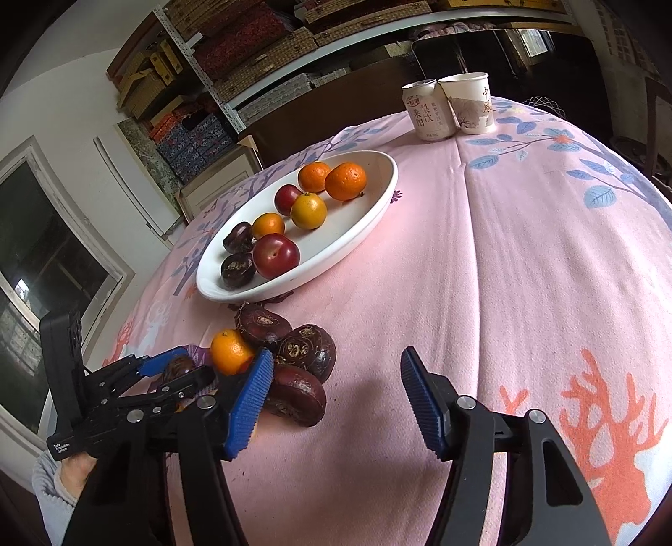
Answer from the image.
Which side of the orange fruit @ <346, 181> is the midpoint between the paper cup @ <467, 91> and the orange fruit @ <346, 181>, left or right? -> right
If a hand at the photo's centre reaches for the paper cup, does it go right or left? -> right
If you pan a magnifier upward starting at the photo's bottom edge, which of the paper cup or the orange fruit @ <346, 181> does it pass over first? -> the orange fruit
